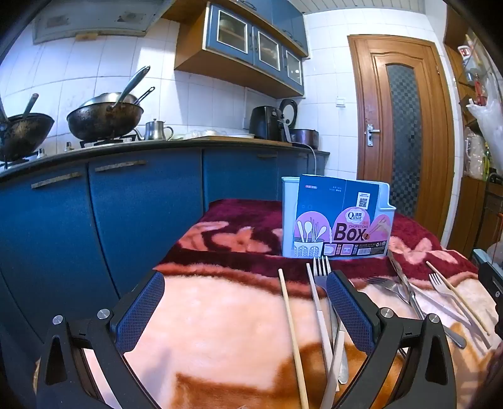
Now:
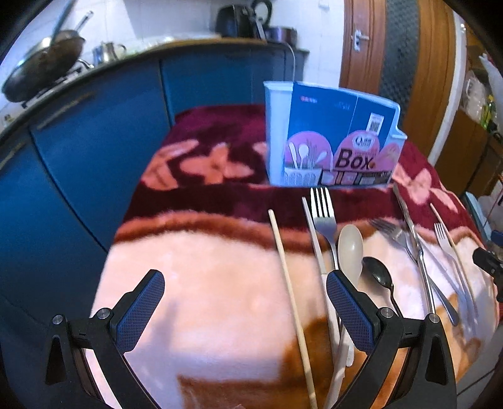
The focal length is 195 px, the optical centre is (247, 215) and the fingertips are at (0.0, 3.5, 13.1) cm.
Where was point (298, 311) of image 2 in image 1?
[296, 336]
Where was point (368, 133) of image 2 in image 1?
[358, 208]
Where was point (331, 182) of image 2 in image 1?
[332, 253]
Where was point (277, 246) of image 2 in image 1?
[282, 292]
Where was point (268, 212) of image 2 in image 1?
[278, 270]
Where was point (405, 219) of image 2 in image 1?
[398, 275]
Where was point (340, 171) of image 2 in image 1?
[339, 243]
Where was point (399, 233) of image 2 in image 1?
[393, 286]
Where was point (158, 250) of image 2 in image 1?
[186, 285]
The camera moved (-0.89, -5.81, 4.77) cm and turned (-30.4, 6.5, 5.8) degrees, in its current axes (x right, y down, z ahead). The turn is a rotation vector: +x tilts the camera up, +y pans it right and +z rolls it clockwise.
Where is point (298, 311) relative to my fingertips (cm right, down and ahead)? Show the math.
Match in image 1: (296, 336)
Lens distortion: too large to triangulate
Depth ≈ 13.1 cm
Right of the camera ≈ 3.9 cm
Down from the camera ≈ 7.3 cm
Offset = (right, down, depth) - fingertips = (3.9, 7.3, 13.1) - (0.0, 3.5, 13.1) = (3.9, 3.8, 0.0) cm
If I closed now, would that point be between the fingertips? no
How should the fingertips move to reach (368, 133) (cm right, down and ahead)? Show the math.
Match in image 1: (358, 208)
Lens distortion: too large to triangulate
Depth ≈ 16.5 cm
Right of the camera ≈ 13.0 cm
Down from the camera ≈ -8.7 cm
Offset = (right, down, depth) - fingertips = (13.0, -8.7, 16.5) - (0.0, 3.5, 13.1) = (13.0, -12.2, 3.4) cm
If I closed now, would that point be between the fingertips? no
